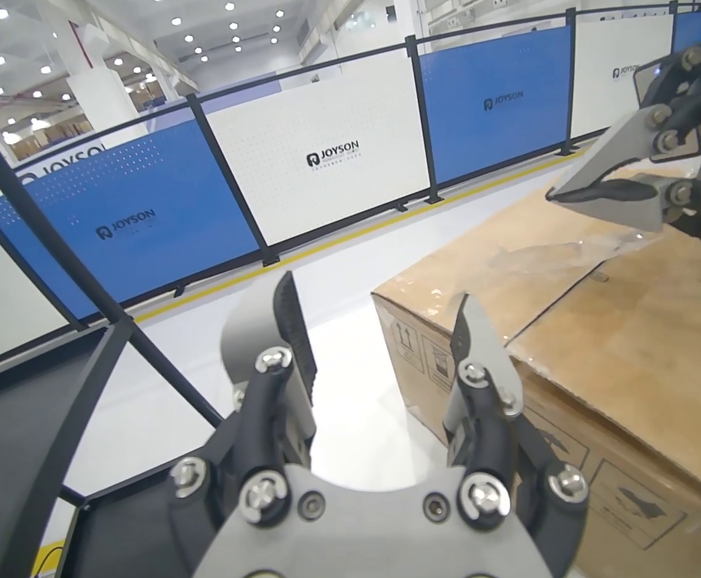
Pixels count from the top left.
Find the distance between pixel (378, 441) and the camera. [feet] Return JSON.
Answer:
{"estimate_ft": 1.0}
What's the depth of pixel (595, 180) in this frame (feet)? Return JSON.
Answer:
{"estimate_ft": 0.4}
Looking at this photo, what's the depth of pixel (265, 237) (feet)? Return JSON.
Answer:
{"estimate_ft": 7.7}
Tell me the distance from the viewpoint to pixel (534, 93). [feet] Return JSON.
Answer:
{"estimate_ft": 7.6}
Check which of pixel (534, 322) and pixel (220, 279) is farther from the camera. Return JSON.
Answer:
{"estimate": "pixel (220, 279)"}
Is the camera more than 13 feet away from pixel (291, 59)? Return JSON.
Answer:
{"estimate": true}
